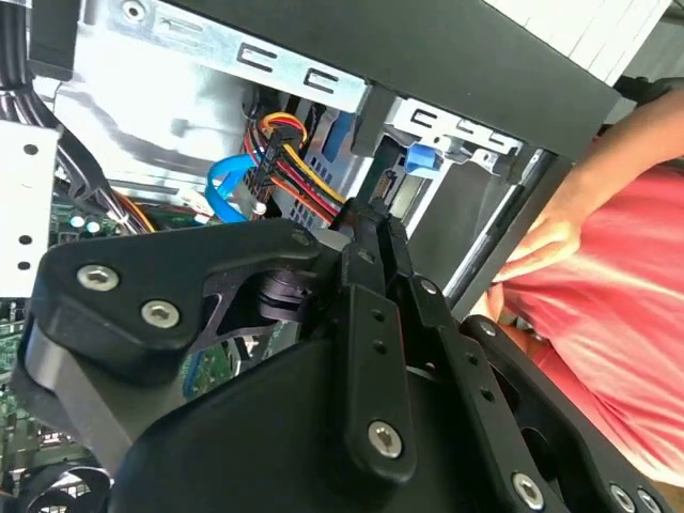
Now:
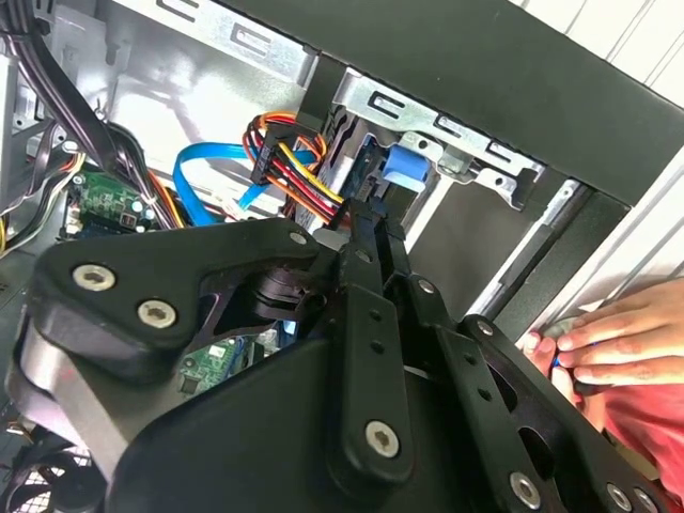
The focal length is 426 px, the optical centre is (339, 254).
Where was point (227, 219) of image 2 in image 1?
[201, 218]
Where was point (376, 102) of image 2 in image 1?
[417, 117]
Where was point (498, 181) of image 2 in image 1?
[485, 157]
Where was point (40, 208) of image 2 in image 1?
out of view
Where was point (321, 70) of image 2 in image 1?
[374, 96]
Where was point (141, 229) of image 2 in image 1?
hidden
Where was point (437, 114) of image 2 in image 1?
[460, 119]
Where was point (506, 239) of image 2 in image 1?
[480, 197]
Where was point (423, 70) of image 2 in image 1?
[457, 87]
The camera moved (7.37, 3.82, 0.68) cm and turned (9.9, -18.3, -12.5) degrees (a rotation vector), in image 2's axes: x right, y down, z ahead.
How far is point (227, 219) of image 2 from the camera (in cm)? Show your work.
Same point in image 1: (201, 218)
Lens distortion: small
Without the rotation = (201, 218) rotated by (-9.9, 18.3, 12.5) degrees = (344, 279)
Shift in x = 344 - 227 = 117 px
Pixels from centre = 344 - 339 = 5 px
Depth = (focal length * move right - pixels from centre * move ahead) / shift = (426 * 7.37 - 5 * 0.68) / 117 = (3139.62 - 3.4) / 117 = 3136.22 / 117 = 26.8 cm
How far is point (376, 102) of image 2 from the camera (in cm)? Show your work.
Same point in image 1: (417, 117)
Lens distortion: small
Without the rotation = (417, 117) rotated by (-9.9, 18.3, 12.5) degrees = (589, 220)
Shift in x = 589 - 376 = 213 px
Pixels from centre = 589 - 339 = 250 px
Depth = (focal length * move right - pixels from centre * move ahead) / shift = (426 * 7.37 - 250 * 0.68) / 213 = (3139.62 - 170) / 213 = 2969.62 / 213 = 13.9 cm
